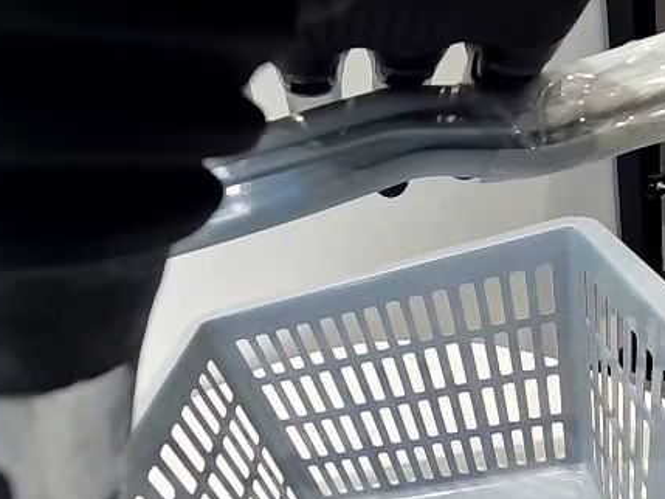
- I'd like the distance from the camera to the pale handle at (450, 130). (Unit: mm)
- About 89 mm.
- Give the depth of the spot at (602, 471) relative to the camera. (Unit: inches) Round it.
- About 12 in.
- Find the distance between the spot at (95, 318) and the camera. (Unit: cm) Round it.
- About 6 cm.
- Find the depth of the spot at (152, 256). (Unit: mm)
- About 62 mm.
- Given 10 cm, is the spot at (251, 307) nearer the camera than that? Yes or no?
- No.
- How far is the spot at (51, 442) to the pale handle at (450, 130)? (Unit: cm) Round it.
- About 9 cm.
